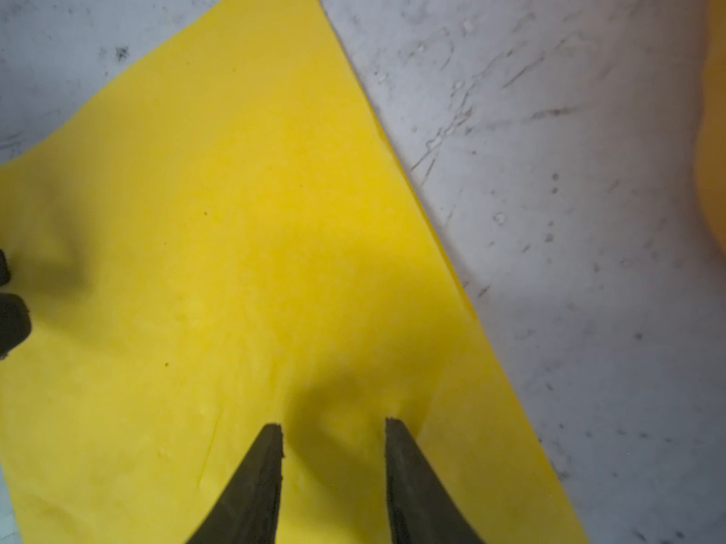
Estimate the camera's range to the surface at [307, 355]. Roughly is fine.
10 centimeters

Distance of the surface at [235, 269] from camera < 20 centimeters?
yes

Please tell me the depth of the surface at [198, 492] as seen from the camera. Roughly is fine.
10 centimeters

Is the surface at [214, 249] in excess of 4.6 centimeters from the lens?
yes

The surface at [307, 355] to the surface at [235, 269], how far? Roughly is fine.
4 centimeters

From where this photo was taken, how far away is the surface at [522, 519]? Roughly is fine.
9 centimeters

